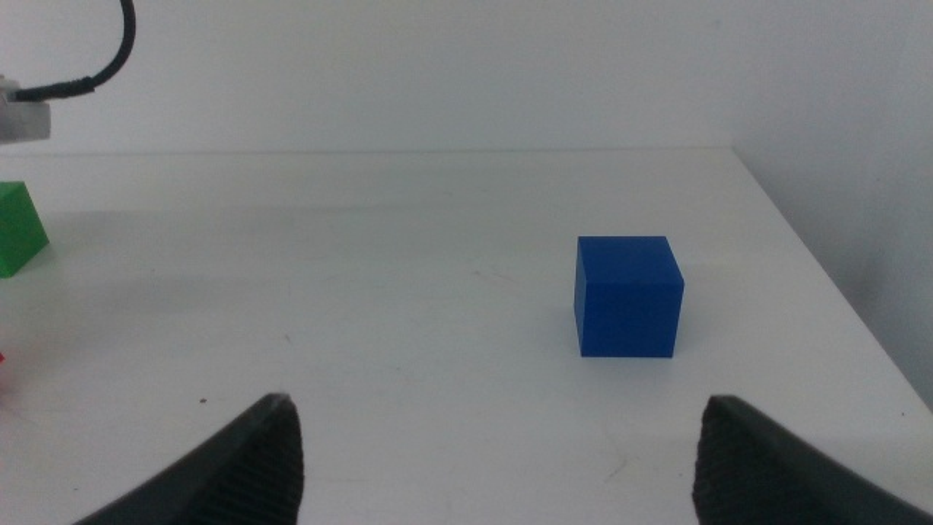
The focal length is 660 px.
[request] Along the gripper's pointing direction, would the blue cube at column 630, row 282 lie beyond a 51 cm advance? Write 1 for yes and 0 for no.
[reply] 0
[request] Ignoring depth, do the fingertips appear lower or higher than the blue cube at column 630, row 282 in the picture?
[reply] In the picture, the fingertips appear lower than the blue cube at column 630, row 282.
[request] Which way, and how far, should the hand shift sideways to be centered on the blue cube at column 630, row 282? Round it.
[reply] Just about 8 cm to the right.
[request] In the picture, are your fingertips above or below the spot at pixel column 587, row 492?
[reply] The fingertips appear above the spot at pixel column 587, row 492 in the picture.
